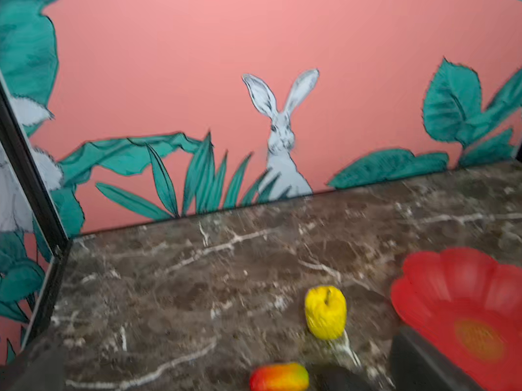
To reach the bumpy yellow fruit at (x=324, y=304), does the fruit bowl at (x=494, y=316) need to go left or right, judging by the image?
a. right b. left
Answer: b
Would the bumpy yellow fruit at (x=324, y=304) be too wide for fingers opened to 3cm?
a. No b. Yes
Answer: b
